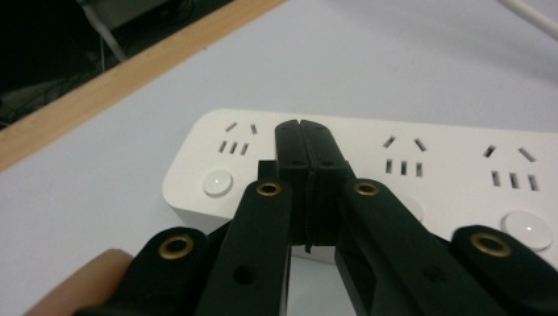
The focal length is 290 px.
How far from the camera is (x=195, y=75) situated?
0.252m

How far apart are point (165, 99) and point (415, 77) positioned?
0.645 ft

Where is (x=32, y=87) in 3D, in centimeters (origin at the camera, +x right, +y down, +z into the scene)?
(-134.1, -38.2, 154.4)

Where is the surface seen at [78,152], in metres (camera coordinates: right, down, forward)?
(-0.154, -0.004, 0.218)

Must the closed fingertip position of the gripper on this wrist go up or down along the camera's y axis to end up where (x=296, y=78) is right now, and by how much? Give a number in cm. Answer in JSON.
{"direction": "up", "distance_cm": 6.9}

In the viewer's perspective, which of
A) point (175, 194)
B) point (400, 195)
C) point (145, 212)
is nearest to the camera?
point (400, 195)

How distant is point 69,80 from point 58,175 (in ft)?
5.616

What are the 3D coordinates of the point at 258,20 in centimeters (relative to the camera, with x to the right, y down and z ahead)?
(-2.0, -14.1, 29.3)

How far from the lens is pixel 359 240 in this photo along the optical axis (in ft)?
0.213

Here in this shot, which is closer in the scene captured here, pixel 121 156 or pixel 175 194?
pixel 175 194

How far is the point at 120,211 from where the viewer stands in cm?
17.7

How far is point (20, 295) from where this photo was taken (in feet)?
0.503

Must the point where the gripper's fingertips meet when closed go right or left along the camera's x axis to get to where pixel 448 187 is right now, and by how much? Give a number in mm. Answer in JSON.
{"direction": "right", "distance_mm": 60}

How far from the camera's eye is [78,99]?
294 millimetres

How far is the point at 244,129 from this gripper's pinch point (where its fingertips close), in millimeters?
59

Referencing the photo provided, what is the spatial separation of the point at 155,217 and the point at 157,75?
0.176 m

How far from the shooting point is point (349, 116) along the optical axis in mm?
192

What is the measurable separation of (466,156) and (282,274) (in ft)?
0.370

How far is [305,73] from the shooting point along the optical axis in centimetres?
22.7

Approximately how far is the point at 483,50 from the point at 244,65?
7.31 inches

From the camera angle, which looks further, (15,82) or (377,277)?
(15,82)

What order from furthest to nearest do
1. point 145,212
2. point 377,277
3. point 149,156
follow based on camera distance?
point 149,156 → point 145,212 → point 377,277

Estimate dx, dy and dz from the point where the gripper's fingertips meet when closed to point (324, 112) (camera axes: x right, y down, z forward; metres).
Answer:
(0.022, -0.038, 0.086)

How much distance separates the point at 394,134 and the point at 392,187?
0.030 metres

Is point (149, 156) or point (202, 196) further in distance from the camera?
point (149, 156)

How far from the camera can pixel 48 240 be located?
0.173 m

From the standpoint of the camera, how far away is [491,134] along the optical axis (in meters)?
0.129
